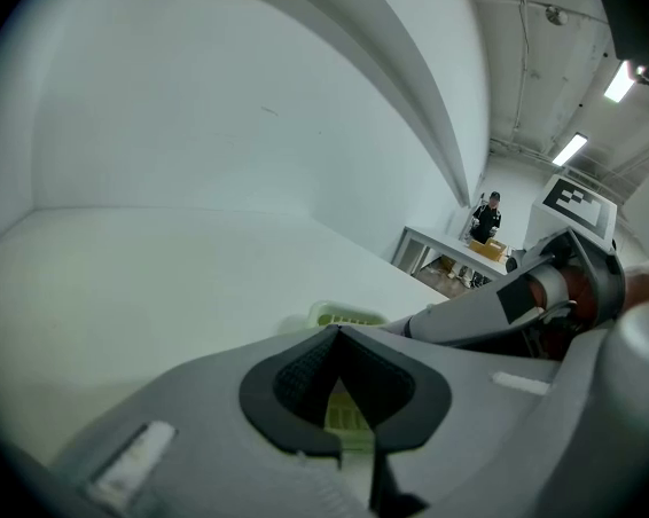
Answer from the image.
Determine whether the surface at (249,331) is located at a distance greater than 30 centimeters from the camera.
no
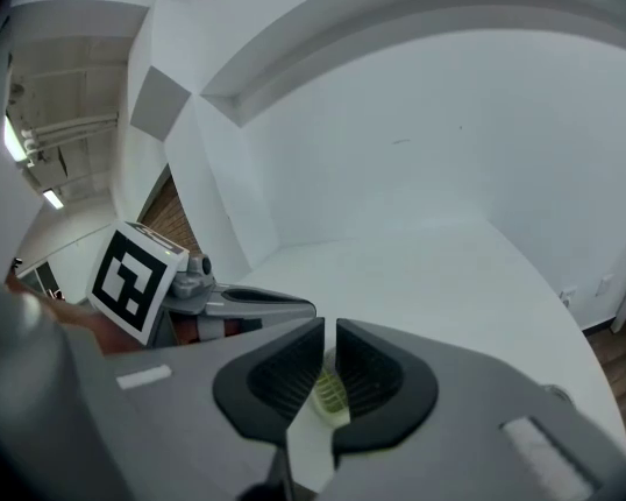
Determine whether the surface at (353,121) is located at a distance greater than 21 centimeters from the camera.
yes
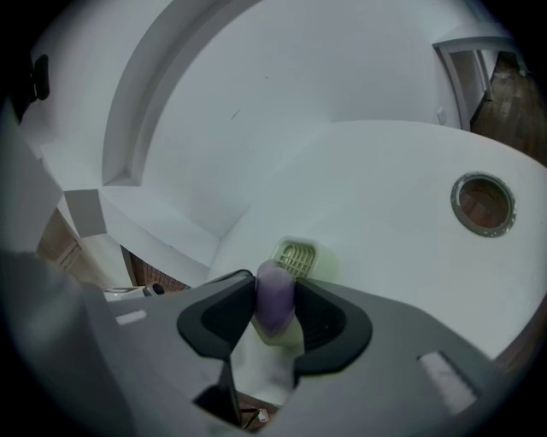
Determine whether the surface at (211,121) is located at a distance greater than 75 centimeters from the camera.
no
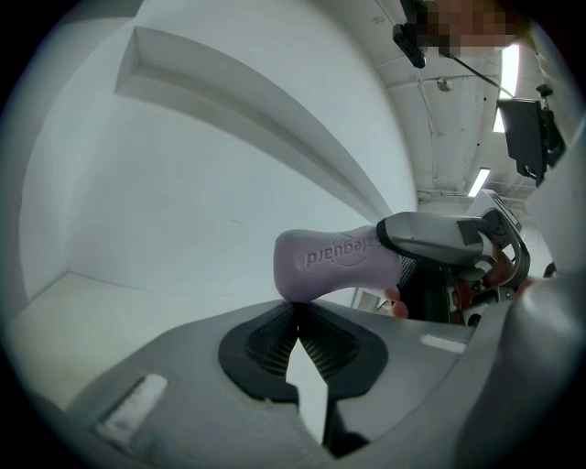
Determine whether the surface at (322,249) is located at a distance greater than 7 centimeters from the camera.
yes
